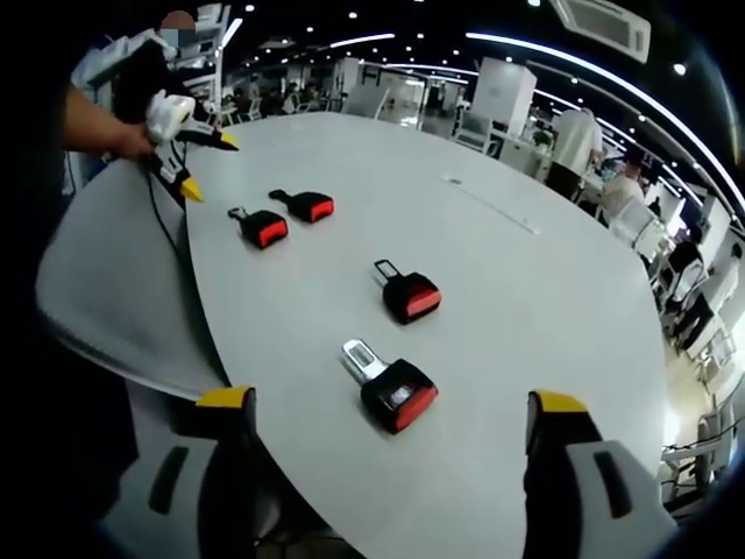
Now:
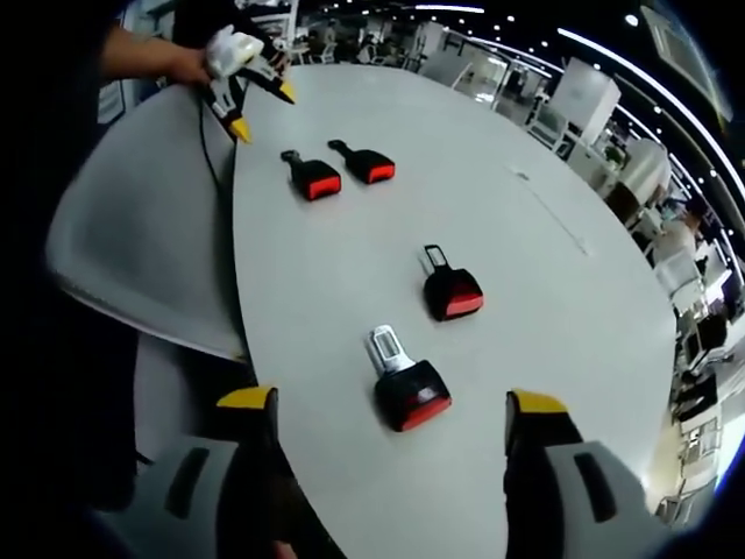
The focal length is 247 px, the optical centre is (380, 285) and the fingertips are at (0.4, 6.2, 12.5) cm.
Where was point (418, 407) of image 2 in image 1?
[406, 403]
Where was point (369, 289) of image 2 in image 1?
[332, 311]
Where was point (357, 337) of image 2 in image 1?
[331, 354]
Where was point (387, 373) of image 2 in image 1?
[367, 380]
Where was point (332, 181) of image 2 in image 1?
[279, 226]
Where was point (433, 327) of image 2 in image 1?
[400, 330]
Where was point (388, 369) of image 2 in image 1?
[367, 377]
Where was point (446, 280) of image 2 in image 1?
[400, 286]
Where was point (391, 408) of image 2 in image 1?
[381, 411]
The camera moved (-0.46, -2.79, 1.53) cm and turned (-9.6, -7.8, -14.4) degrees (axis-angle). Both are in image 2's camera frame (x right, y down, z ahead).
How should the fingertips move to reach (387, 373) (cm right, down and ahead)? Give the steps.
In image 1: (367, 380)
Lens distortion: small
Corrected for the turn = (367, 380) rotated by (9.6, 7.8, 14.4) degrees = (383, 333)
Disparity in y = 333 − 373 = -40 px
Pixels from centre = 333 − 285 = 48 px
Depth = (focal length × move down − pixels from centre × move ahead) ÷ disparity = (247 × (-2.79) − 48 × 1.53) ÷ (-40) = (-689.13 − 73.44) ÷ (-40) = -762.57 ÷ (-40) = 19.1 cm
Right of the camera ≈ 0.6 cm
Down from the camera ≈ 7.1 cm
From the fingertips = (right, down, depth) − fingertips = (0.6, 7.1, 19.1) − (0.4, 6.2, 12.5) = (0.2, 0.9, 6.6) cm
Between the fingers? no
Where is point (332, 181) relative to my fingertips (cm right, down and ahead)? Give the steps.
In image 1: (279, 226)
Lens distortion: too large to triangulate
Depth by eye ≈ 29.2 cm
Right of the camera ≈ -6.1 cm
Down from the camera ≈ -13.4 cm
From the fingertips = (right, down, depth) − fingertips = (-6.1, -13.4, 29.2) − (0.4, 6.2, 12.5) = (-6.5, -19.6, 16.7) cm
Between the fingers? no
